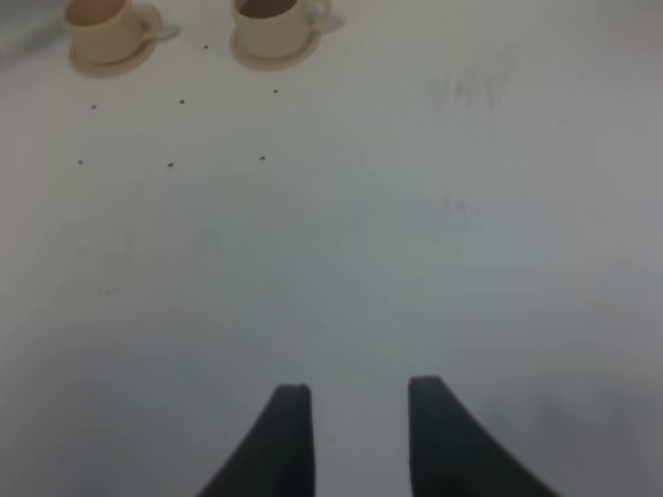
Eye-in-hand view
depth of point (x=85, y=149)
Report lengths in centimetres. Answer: Approximately 48.4 cm
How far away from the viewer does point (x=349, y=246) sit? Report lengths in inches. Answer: Approximately 16.1 in
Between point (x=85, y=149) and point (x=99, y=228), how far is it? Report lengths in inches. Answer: Approximately 3.2 in
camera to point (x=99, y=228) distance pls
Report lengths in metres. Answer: Approximately 0.438 m
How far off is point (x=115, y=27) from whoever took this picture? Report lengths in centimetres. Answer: Approximately 50.3 cm
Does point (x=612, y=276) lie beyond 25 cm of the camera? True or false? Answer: True
